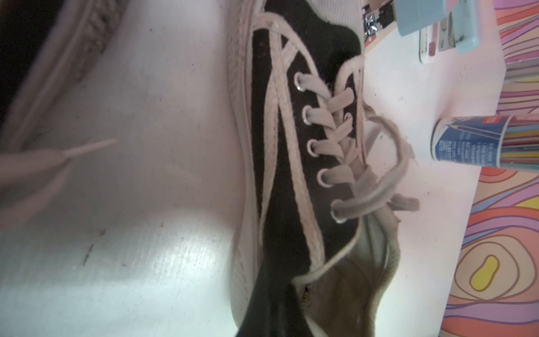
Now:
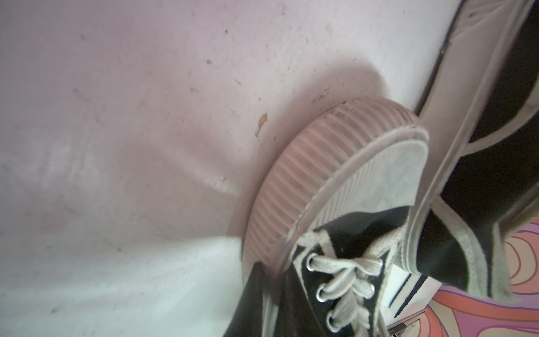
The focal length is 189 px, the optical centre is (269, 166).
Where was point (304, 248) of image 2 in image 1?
moved
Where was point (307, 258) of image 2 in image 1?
moved
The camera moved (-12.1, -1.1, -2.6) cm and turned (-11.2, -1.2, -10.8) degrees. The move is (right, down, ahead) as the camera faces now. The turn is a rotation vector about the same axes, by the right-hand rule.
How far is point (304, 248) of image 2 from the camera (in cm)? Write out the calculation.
Same point in image 1: it moved, so can't triangulate
Estimated depth ≈ 8.2 cm
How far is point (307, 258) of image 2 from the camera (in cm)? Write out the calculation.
Same point in image 1: it moved, so can't triangulate
Estimated depth ≈ 8.7 cm
